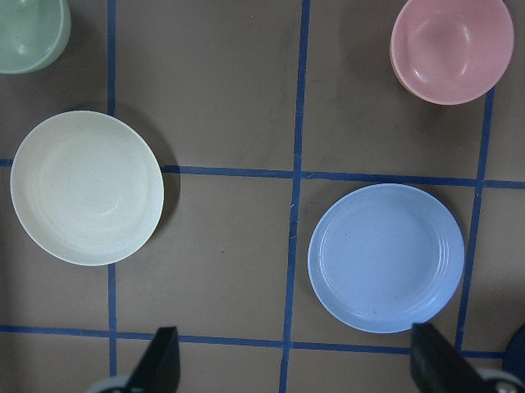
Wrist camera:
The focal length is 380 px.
Question: On screen, must the pink plate at x=451, y=45 move down or up to reach the cream-white plate at x=88, y=187?
a) down
b) up
Answer: a) down

Question: Choose right or left: which side of the pink plate at x=451, y=45 is the cream-white plate at x=88, y=187 on in the image?
a) right
b) left
Answer: b) left

Question: In the robot's view, is the cream-white plate at x=88, y=187 narrower than 41 cm?
a) Yes
b) No
Answer: a) Yes

